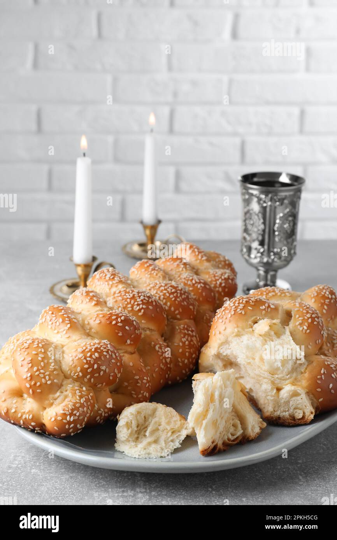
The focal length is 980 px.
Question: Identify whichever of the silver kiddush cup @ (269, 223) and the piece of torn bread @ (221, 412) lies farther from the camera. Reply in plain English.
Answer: Of the silver kiddush cup @ (269, 223) and the piece of torn bread @ (221, 412), the one farther from the camera is the silver kiddush cup.

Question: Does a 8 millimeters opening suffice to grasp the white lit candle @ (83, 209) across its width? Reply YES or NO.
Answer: NO

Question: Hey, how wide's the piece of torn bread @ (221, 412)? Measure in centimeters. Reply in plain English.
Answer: Edge to edge, the piece of torn bread @ (221, 412) spans 6.3 centimeters.

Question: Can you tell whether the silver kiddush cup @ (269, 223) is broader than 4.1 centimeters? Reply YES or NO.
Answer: YES

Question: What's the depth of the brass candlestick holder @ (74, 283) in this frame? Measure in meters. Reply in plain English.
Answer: The distance between the lens and the brass candlestick holder @ (74, 283) is 1.164 meters.

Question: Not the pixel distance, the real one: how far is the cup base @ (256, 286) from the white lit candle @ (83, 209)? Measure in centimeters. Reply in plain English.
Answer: Between the cup base @ (256, 286) and the white lit candle @ (83, 209), the distance is 22.3 centimeters.

